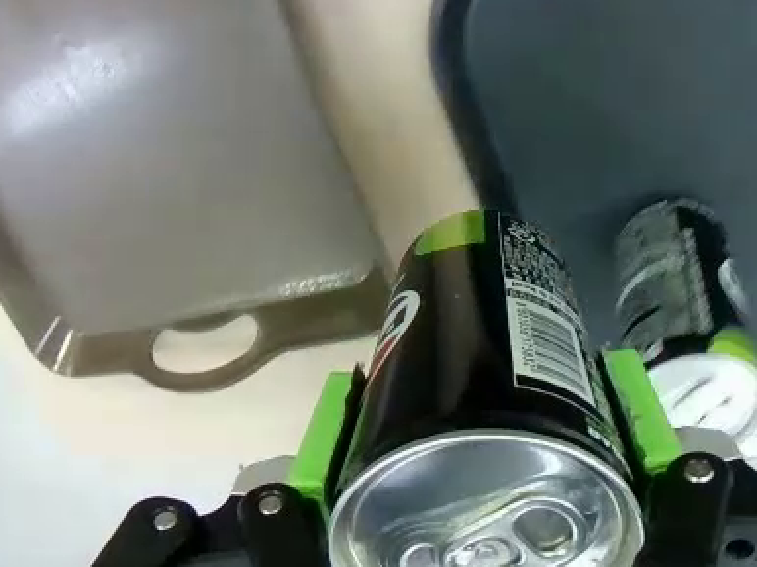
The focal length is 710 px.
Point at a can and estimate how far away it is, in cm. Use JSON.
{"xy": [489, 507], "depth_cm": 10.4}
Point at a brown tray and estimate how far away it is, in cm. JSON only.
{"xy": [83, 34], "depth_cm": 32.7}
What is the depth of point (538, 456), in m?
0.101
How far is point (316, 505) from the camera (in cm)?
10.4
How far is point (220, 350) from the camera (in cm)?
40.1
